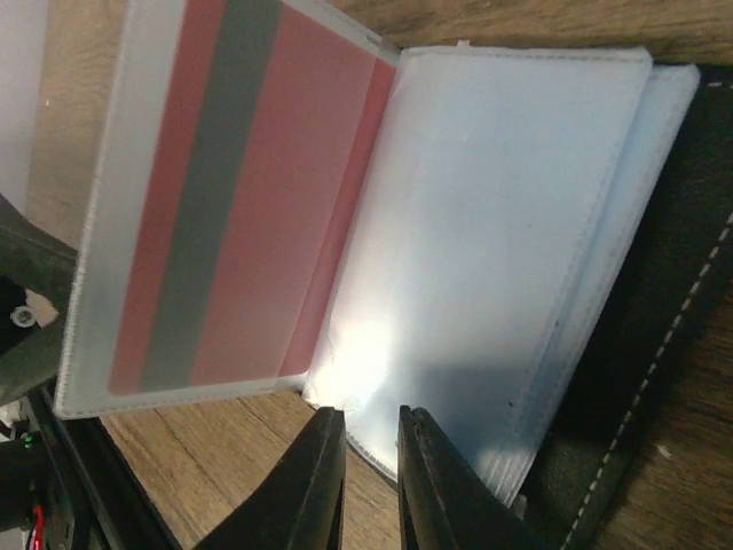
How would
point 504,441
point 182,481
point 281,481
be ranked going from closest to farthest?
point 281,481 → point 504,441 → point 182,481

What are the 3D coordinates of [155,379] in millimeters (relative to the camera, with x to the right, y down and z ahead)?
(-46, 23, 98)

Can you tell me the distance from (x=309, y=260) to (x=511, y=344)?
2.13 inches

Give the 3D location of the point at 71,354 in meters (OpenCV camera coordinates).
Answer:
(-0.055, 0.015, 0.083)

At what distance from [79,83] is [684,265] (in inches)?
17.28

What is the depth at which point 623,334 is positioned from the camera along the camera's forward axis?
76 millimetres

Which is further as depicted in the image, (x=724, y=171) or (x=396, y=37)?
(x=396, y=37)

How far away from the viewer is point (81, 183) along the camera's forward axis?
1.120ft

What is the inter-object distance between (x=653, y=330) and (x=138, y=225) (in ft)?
0.300

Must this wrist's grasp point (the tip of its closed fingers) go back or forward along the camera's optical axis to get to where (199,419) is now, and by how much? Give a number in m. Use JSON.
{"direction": "forward", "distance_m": 0.095}

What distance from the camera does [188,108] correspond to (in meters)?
0.079

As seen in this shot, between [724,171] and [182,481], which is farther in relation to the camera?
[182,481]

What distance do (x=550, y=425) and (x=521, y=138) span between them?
54 mm

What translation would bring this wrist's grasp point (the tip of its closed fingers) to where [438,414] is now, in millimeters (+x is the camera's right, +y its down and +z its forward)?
(14, -4, 2)

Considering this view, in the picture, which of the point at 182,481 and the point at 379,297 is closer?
the point at 379,297

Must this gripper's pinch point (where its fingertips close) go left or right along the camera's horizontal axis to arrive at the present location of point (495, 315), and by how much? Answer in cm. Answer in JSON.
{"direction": "right", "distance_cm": 2.4}

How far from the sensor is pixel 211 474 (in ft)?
0.593

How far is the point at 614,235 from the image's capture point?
0.072 meters

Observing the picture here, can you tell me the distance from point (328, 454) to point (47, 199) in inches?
18.27

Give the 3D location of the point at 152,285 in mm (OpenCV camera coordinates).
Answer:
(-42, 2, 88)

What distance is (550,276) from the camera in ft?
0.259

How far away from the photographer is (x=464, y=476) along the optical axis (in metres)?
0.065

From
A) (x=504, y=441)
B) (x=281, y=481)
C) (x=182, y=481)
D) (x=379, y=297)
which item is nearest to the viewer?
(x=281, y=481)

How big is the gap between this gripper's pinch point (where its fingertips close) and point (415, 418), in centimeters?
1.3

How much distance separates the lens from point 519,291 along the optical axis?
3.26 inches

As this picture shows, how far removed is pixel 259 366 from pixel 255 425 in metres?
0.054

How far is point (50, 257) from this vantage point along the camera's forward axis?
0.298ft
